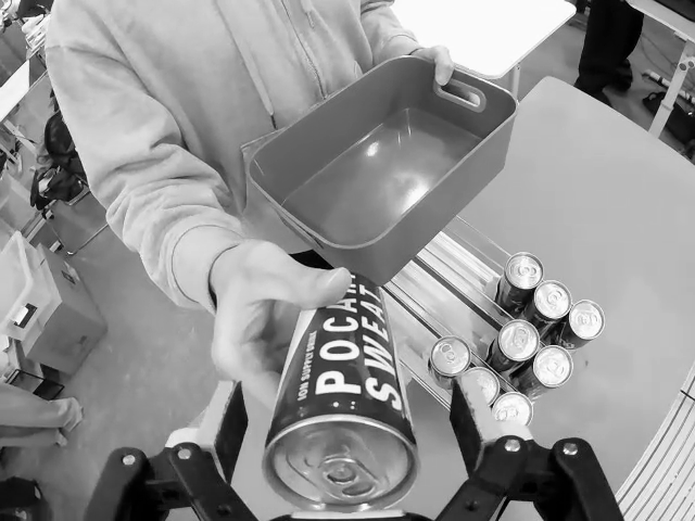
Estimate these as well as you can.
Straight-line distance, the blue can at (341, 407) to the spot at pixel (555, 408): 54.4cm.
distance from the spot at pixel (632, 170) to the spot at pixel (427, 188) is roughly 53.8cm
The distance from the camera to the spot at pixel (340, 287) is 17.8cm.
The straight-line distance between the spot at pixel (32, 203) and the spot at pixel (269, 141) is 226.8cm.
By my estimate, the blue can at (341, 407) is 10.8cm from the camera.
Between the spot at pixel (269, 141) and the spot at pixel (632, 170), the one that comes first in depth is the spot at pixel (269, 141).
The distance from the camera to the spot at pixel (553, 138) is 71.9cm.
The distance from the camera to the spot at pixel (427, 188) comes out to 46.8cm.
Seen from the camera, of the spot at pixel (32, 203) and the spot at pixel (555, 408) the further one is the spot at pixel (32, 203).
